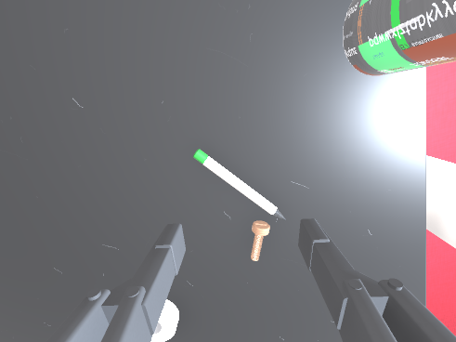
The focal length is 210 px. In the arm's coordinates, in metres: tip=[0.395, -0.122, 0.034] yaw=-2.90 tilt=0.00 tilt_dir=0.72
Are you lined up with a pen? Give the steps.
Pen: pixel (236, 183)
Spot straight below the gripper: (239, 186)
Error right in the picture ≈ -0.003 m
Error up in the picture ≈ 0.003 m
Picture right, in the arm's axes = (cos(yaw), sin(yaw)) = (cos(-2.90), sin(-2.90)) = (-0.971, -0.239)
Picture up, in the arm's axes = (-sin(yaw), cos(yaw)) = (0.239, -0.971)
Move = error right · picture right + error up · picture up = -0.003 · (-0.971, -0.239) + 0.003 · (0.239, -0.971) = (0.004, -0.002) m
Target = tip + move = (0.395, -0.122) + (0.004, -0.002) = (0.399, -0.124) m
Length of the move = √(0.004² + (-0.002)²) = 0.004 m
Lined up (within 0.02 m)? 0.004 < 0.02, so yes
